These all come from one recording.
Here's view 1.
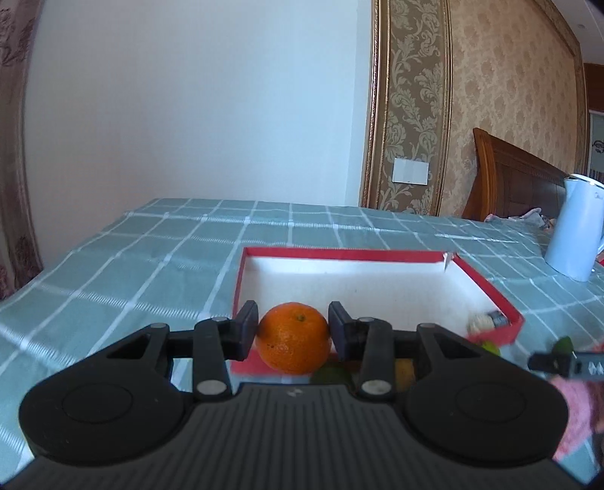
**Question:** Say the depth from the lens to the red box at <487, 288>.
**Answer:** 0.306 m

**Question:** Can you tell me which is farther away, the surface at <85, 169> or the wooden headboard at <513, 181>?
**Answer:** The wooden headboard at <513, 181>

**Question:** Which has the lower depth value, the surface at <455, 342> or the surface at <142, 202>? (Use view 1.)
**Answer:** The surface at <455, 342>

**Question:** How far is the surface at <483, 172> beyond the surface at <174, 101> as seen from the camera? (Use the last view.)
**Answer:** 0.286 m

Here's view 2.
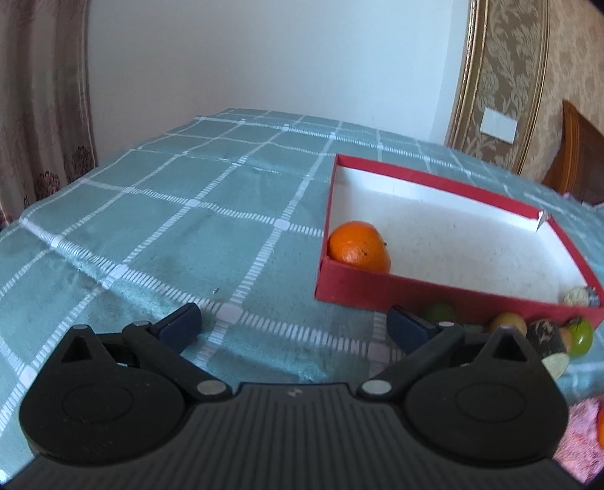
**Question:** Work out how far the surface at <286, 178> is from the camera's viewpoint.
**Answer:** 0.317 m

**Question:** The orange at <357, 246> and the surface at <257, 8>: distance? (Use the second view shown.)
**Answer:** 0.820 m

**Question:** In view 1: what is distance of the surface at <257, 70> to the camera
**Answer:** 0.781 m

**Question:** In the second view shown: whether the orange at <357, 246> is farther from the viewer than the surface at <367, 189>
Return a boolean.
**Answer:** False

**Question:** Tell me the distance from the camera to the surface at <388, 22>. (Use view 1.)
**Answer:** 0.728 m

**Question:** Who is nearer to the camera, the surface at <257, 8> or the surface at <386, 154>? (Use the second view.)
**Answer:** The surface at <386, 154>

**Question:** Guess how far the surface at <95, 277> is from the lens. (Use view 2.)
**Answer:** 0.162 m

